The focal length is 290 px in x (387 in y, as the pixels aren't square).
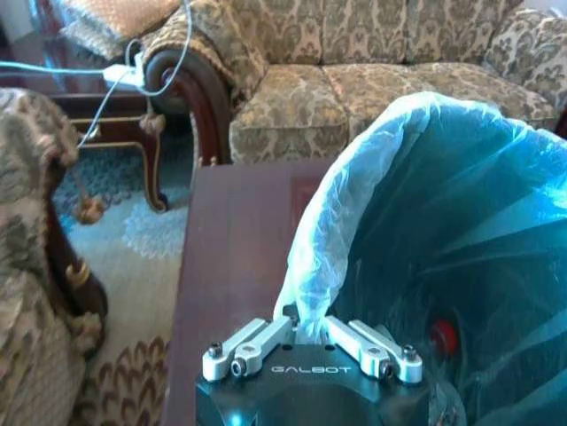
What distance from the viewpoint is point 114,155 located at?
1.813m

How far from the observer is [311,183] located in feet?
2.758

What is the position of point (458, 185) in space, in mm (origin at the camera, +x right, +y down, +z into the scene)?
(164, -21, 276)

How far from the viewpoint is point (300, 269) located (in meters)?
0.198

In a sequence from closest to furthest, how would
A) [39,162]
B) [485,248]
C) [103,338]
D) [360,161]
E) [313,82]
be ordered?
1. [360,161]
2. [485,248]
3. [39,162]
4. [103,338]
5. [313,82]

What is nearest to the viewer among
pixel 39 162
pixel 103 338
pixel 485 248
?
pixel 485 248

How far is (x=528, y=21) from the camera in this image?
5.430 feet

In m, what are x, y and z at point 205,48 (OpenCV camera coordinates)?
(-0.338, -0.513, 1.186)

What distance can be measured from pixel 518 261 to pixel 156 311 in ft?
3.939

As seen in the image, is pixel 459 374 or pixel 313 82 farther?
pixel 313 82

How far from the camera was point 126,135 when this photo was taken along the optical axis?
4.271 feet

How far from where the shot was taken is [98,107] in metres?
1.238

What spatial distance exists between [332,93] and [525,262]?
125.3cm

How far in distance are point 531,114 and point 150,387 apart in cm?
187.7

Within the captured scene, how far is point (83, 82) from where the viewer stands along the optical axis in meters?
1.273

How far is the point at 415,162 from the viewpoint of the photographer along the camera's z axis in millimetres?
258

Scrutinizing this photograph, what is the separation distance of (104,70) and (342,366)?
153.1 cm

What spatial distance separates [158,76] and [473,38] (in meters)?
1.805

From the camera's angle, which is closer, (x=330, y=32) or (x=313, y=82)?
(x=313, y=82)

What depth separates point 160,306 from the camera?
1.180 m

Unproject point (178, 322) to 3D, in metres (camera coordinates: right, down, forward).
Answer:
(-0.204, 0.151, 0.536)

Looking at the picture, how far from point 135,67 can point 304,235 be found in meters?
1.335

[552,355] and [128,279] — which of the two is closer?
[552,355]
